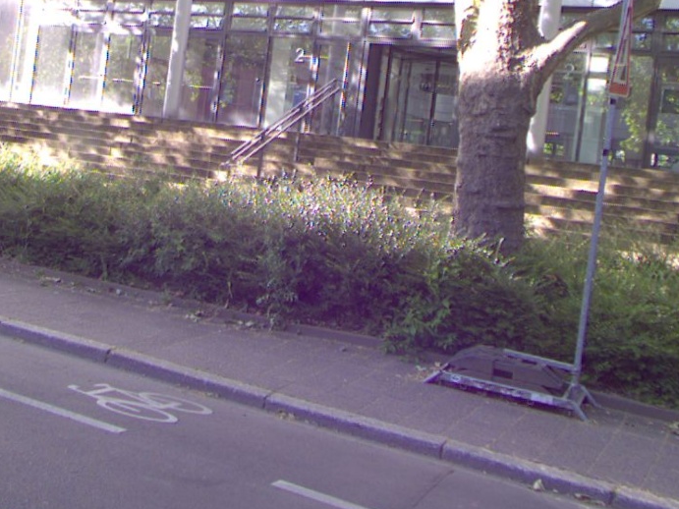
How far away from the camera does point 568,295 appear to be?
8.89 meters

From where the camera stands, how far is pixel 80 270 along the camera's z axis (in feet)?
33.2

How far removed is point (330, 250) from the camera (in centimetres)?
889

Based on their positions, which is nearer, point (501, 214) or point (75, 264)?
point (501, 214)

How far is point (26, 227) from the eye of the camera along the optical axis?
1032cm

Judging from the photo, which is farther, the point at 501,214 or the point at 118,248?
the point at 118,248

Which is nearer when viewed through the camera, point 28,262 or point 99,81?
point 28,262

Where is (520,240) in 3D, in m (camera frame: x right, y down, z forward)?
(1.57, -0.13, 9.01)

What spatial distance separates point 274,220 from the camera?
9.29 metres

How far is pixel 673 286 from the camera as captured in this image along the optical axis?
896cm

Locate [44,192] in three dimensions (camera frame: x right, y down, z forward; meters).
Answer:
(-3.44, -0.69, 10.98)

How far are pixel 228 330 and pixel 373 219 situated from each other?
69.4 inches

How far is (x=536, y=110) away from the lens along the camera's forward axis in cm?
893

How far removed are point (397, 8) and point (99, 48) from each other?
1201cm

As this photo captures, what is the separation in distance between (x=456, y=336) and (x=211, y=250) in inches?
105

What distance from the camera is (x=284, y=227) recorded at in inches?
352

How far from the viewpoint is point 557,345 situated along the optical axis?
26.7 ft

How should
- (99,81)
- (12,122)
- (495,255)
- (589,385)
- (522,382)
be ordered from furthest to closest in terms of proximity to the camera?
1. (99,81)
2. (12,122)
3. (495,255)
4. (589,385)
5. (522,382)

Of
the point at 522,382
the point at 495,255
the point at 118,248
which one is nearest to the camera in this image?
the point at 522,382

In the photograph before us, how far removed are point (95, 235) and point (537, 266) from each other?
14.4 feet

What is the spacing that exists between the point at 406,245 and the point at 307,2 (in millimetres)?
15573

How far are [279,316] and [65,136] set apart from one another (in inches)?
480

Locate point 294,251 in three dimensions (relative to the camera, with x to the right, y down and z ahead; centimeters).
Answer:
(-43, -3, 898)
